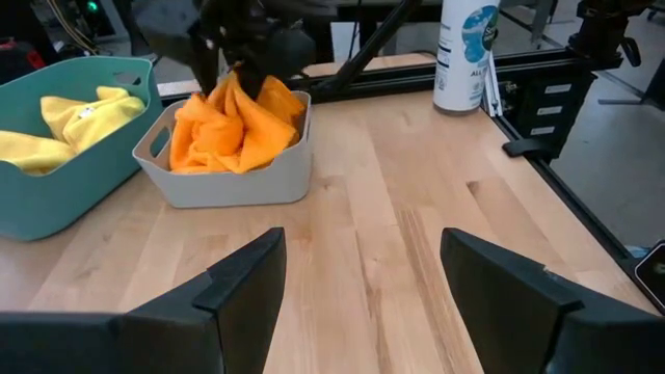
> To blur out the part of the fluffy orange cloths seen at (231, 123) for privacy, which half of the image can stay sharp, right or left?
Right
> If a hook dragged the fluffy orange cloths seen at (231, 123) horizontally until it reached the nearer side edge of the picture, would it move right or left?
Left
